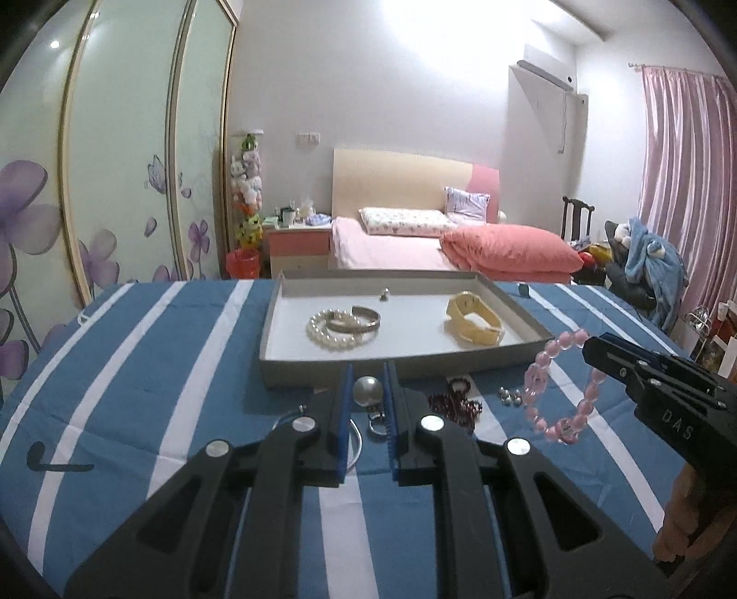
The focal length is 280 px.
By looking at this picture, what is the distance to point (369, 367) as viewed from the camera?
9.66 inches

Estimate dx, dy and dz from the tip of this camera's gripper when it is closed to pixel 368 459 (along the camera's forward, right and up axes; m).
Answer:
(0.058, 0.001, -0.084)

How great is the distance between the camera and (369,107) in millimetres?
1873

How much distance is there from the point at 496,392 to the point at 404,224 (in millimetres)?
1717

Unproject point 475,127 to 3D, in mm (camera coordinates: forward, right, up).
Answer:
(2051, 953, 1539)

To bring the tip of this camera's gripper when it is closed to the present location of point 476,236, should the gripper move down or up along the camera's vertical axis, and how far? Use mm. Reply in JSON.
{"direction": "up", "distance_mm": 348}

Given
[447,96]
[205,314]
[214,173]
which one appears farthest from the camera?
[447,96]

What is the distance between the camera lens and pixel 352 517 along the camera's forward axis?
14.4cm

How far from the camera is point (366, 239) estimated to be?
1751 millimetres

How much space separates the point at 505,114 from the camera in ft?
6.599

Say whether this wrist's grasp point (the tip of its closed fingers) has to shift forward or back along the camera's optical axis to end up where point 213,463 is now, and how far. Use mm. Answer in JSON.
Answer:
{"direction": "back", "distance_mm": 77}

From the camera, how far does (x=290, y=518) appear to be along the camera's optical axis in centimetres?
4.3

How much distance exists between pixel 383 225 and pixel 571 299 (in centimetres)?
148.0

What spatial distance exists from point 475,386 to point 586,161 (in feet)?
11.134

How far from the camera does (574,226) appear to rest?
6.997 feet

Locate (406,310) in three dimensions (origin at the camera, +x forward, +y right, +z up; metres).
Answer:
(0.393, 0.054, -0.013)

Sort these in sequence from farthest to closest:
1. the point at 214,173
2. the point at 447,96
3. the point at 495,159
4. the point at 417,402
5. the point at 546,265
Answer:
the point at 495,159
the point at 447,96
the point at 214,173
the point at 546,265
the point at 417,402

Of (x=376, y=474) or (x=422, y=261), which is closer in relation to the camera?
(x=376, y=474)

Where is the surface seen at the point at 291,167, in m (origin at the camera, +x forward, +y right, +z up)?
(2.002, -0.605, 1.045)

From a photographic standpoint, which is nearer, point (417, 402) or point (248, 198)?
point (417, 402)

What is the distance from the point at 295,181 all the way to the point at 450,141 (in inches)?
53.18

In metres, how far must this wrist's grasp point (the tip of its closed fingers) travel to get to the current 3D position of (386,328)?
0.220

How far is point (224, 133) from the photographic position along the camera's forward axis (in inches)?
67.55

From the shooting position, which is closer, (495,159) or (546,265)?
(546,265)

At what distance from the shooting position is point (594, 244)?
1.818 m

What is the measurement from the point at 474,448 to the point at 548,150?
327.8 cm

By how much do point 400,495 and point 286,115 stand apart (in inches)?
93.07
